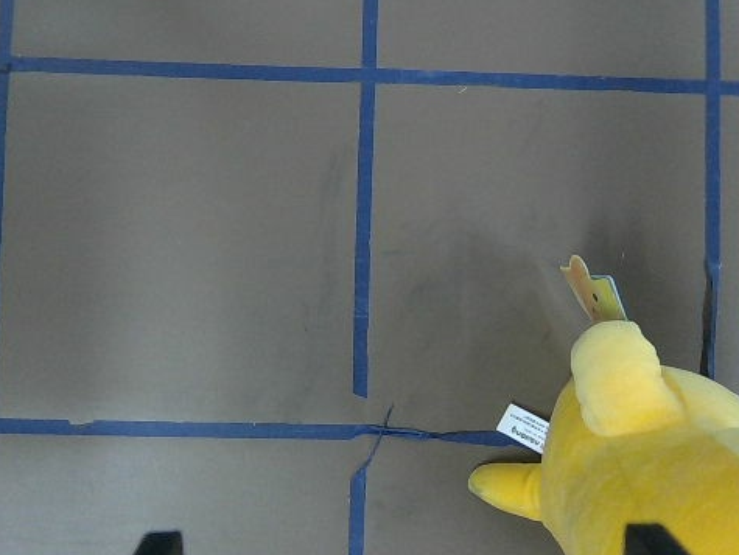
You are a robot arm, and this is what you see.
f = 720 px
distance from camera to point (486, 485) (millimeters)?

463 millimeters

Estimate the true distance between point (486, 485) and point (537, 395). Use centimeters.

7.0 centimeters

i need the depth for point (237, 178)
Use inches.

18.9 inches

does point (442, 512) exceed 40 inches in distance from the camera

nope

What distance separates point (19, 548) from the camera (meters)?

0.459 meters

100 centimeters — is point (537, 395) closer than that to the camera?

yep

